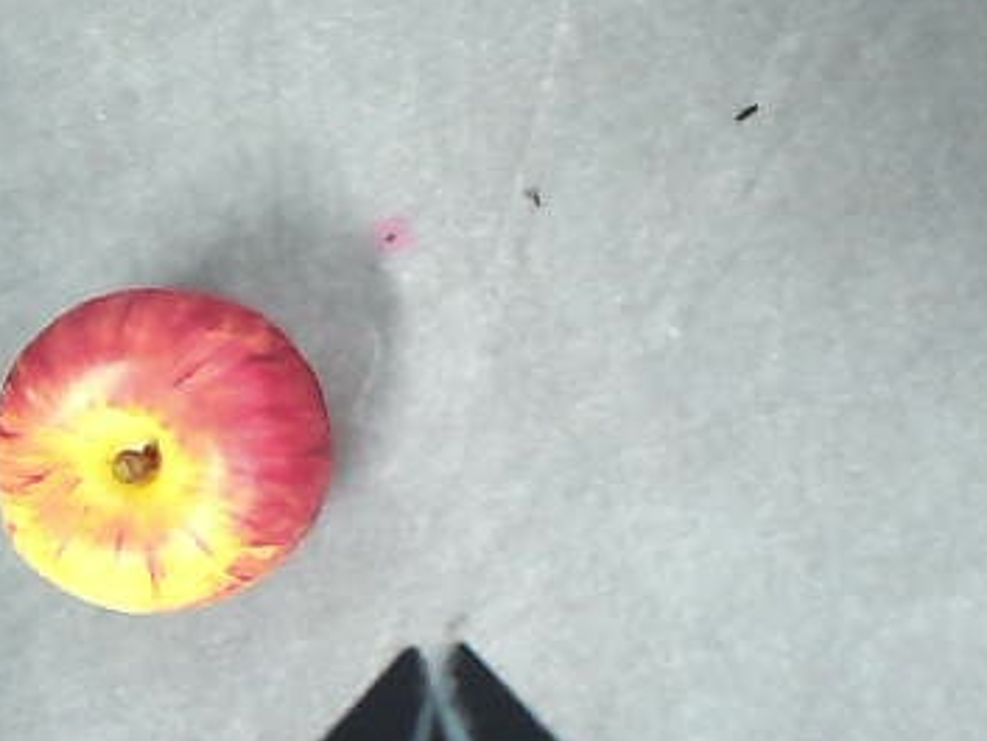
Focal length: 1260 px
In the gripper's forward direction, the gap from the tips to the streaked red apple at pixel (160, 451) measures 5.4 inches.
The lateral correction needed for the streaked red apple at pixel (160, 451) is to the left.
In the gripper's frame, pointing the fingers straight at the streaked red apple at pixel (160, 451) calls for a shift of 2.4 inches left and 1.1 inches down.
